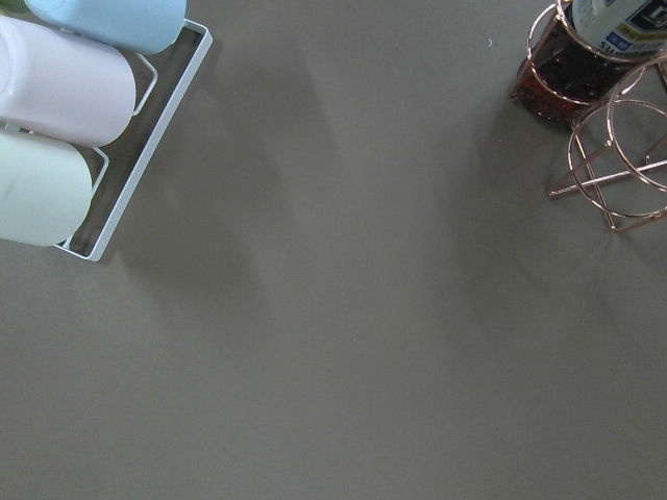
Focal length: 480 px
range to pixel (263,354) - 0.392m
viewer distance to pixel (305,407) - 0.383m
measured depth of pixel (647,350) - 0.371m
